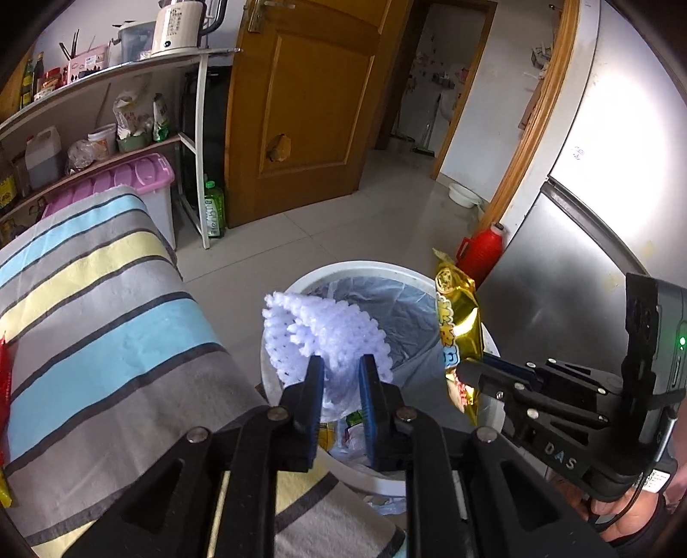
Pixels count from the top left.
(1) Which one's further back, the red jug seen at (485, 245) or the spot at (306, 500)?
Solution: The red jug seen at (485, 245).
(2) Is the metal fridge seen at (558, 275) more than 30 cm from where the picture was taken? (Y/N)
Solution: Y.
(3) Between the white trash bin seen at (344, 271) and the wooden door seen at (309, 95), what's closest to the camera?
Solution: The white trash bin.
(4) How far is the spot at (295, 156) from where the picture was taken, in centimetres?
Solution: 102.0 cm.
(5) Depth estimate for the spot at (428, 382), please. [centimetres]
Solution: 31.3 cm.
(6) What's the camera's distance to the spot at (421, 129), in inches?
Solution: 110.7 in.
